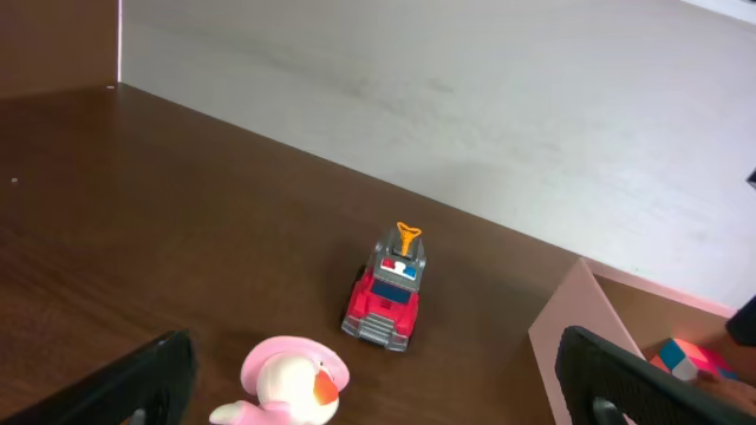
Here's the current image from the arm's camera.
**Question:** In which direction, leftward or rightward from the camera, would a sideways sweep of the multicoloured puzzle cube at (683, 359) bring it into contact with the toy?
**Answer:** leftward

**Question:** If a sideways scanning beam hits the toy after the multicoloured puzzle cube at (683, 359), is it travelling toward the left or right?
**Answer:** left

